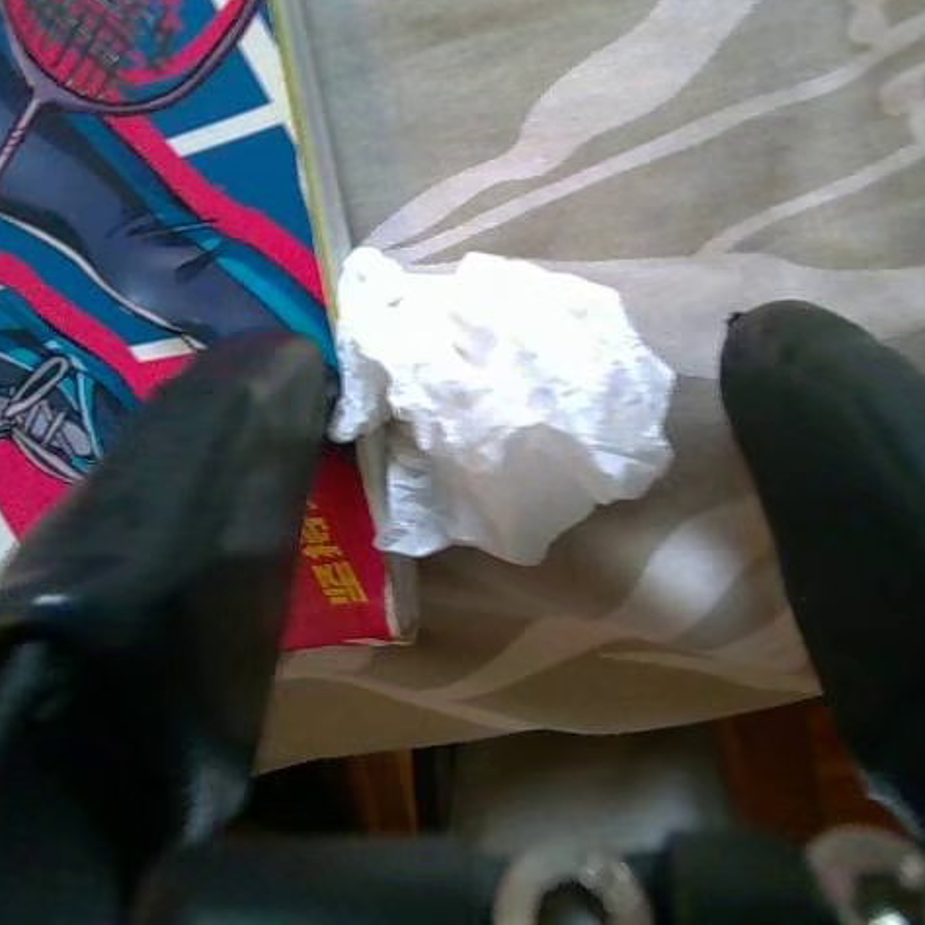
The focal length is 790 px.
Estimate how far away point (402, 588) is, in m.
0.111
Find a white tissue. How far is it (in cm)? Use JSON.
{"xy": [510, 373], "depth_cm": 9.8}
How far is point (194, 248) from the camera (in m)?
0.104
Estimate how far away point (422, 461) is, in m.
0.101
